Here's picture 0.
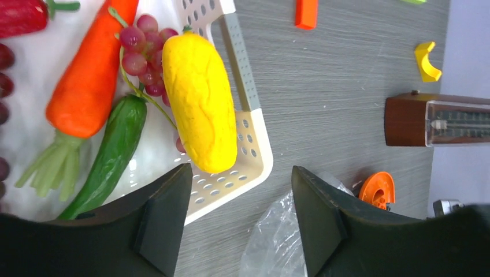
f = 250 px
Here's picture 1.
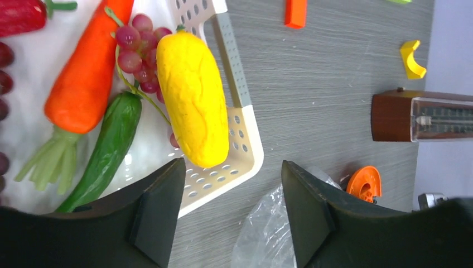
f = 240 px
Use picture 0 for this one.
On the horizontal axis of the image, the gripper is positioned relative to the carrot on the right.
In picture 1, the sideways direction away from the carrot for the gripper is right.
